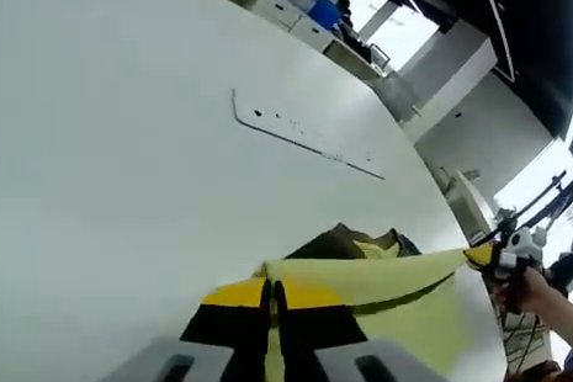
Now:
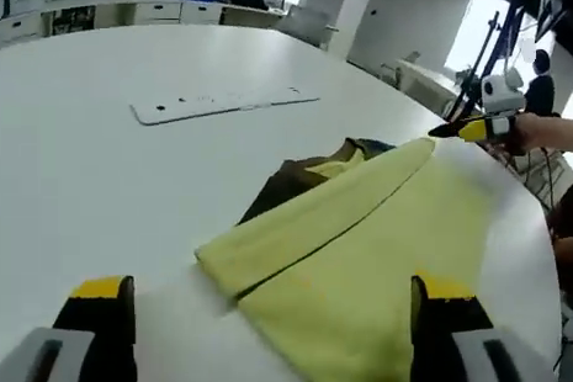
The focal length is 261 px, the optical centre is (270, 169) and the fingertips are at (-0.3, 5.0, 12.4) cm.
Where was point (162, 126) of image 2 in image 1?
[251, 131]
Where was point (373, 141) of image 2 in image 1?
[410, 241]
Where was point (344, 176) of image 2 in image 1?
[380, 263]
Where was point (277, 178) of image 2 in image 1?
[330, 235]
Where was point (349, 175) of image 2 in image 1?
[383, 263]
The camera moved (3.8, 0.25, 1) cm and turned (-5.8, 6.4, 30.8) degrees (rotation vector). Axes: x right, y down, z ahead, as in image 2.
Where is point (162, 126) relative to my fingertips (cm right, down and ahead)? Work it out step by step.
Match in image 1: (251, 131)
Lens distortion: too large to triangulate
Estimated depth ≈ 25.3 cm
Right of the camera ≈ -11.3 cm
Down from the camera ≈ -4.5 cm
Offset = (right, down, depth) - fingertips = (-11.3, -4.5, 25.3) - (-0.3, 5.0, 12.4) = (-11.0, -9.5, 12.9) cm
Between the fingers? no
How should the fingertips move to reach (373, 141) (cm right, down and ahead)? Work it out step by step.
Match in image 1: (410, 241)
Lens distortion: too large to triangulate
Estimated depth ≈ 33.2 cm
Right of the camera ≈ 14.1 cm
Down from the camera ≈ -3.9 cm
Offset = (right, down, depth) - fingertips = (14.1, -3.9, 33.2) - (-0.3, 5.0, 12.4) = (14.4, -8.9, 20.8) cm
Between the fingers? no
